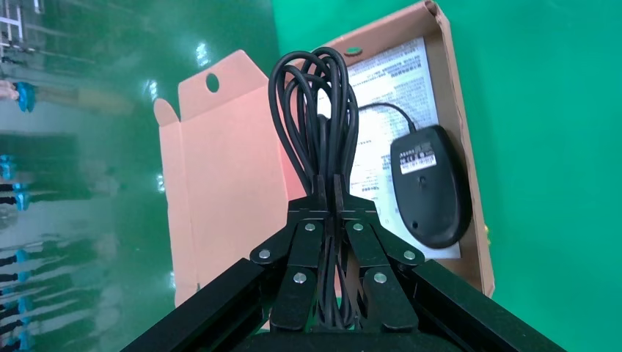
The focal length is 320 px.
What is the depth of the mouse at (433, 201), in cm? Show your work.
Actual size ≈ 10.1 cm
Edges: (418, 129), (444, 248)
Apparent size = √((444 - 418)² + (248 - 129)²) = 122 px
Depth = focal length · actual size / apparent size = 320 · 10.1 / 122 = 26.5 cm
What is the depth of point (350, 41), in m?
0.29
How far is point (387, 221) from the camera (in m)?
0.32
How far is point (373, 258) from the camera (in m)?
0.10
